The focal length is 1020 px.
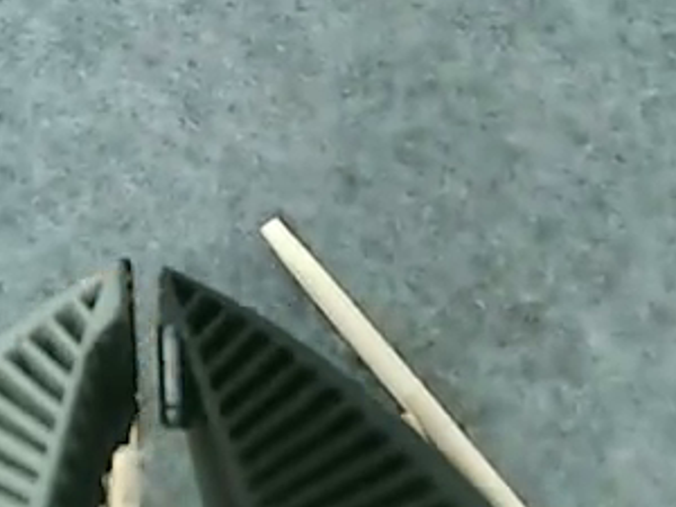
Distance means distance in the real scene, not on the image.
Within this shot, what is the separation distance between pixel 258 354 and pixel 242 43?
104 millimetres

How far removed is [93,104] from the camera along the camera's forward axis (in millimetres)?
186

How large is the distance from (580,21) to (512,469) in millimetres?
103

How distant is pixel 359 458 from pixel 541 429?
0.12 meters

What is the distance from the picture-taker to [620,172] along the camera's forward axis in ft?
0.76

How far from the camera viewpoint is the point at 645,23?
247 millimetres

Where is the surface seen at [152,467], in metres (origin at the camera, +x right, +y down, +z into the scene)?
(-0.032, 0.036, 0.176)

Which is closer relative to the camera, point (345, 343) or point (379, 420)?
point (379, 420)

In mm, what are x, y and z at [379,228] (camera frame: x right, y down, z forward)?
(8, -5, 204)

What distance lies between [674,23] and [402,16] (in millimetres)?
74

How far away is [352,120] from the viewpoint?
8.16 inches

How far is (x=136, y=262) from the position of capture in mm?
183

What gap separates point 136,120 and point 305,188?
0.116 ft

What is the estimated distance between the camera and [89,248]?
0.18 metres

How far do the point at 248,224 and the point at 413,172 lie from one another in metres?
0.04

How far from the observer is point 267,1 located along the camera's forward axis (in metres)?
0.20

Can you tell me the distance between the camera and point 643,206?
0.23 meters

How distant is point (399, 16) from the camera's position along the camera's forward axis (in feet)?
0.72

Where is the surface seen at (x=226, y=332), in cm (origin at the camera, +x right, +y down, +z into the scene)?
(-1.3, 0.9, 11.6)

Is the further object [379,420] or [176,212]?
[176,212]
